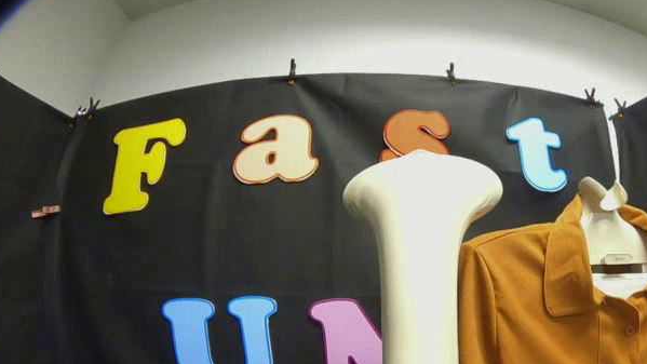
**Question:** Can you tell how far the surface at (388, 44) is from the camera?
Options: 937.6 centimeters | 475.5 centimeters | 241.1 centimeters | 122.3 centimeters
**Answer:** 122.3 centimeters

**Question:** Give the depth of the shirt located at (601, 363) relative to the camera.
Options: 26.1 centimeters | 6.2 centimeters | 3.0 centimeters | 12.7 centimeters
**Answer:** 26.1 centimeters

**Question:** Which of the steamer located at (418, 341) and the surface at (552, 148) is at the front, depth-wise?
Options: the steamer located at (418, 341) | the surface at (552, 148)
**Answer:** the steamer located at (418, 341)

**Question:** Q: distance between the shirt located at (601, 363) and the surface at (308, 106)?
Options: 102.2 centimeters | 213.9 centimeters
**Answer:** 102.2 centimeters

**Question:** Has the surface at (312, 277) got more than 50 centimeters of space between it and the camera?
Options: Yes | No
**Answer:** Yes

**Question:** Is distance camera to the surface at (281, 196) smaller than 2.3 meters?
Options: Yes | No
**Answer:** Yes

